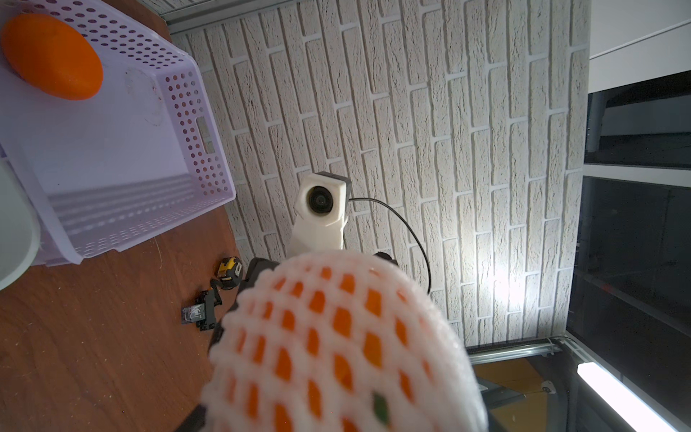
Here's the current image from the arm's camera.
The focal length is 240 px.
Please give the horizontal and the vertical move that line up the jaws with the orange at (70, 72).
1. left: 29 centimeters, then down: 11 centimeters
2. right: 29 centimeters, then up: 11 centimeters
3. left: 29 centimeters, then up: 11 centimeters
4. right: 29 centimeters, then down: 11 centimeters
3

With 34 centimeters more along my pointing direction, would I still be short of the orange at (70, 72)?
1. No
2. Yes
1

